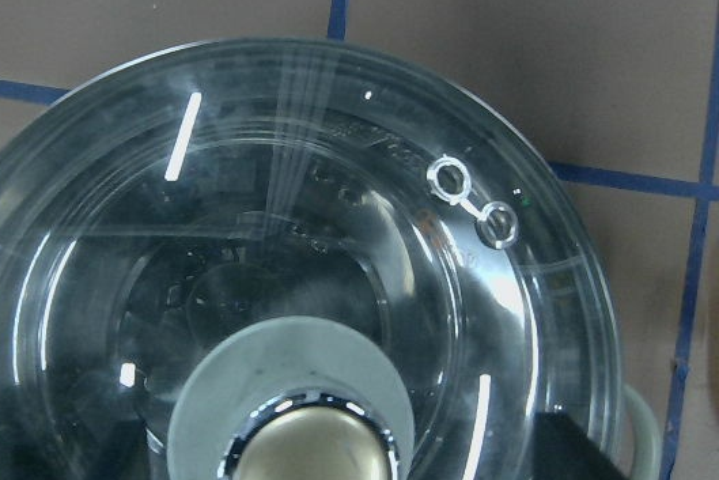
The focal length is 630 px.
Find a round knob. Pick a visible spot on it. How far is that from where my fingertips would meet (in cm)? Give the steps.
Where the fingertips would meet: pixel (336, 430), depth ~ 16.0 cm
Round knob: pixel (313, 471), depth ~ 14.8 cm
Forward = object depth - fingertip depth = 14.8 - 16.0 = -1.2 cm
Right of the fingertips ~ -0.6 cm
Down from the fingertips ~ 0.5 cm
Distance = sqrt(forward**2 + right**2 + down**2) = sqrt((-1.2)**2 + (-0.6)**2 + 0.5**2) = 1.4 cm
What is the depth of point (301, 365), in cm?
16.1
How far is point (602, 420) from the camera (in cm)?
22.2
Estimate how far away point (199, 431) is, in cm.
16.3
